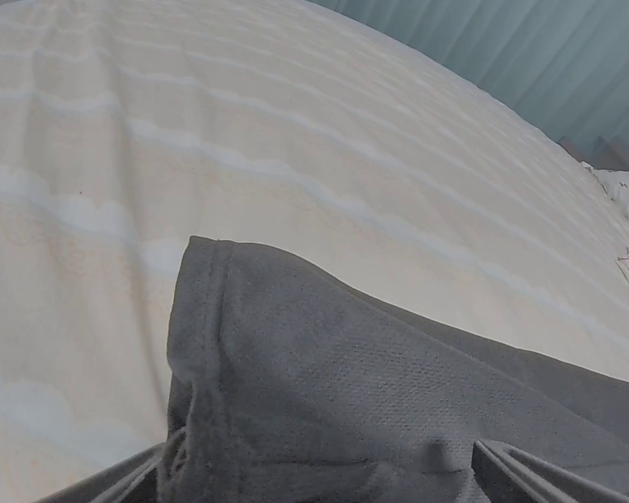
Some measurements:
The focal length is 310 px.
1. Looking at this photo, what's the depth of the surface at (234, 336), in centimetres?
The surface at (234, 336) sits about 10.4cm away.
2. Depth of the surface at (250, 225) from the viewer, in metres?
0.143m or so.
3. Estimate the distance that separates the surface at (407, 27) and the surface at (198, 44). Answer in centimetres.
Just about 124.2cm.
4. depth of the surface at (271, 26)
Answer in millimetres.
About 430mm.
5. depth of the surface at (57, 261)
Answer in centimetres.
9.9cm, roughly.
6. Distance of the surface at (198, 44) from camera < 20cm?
no
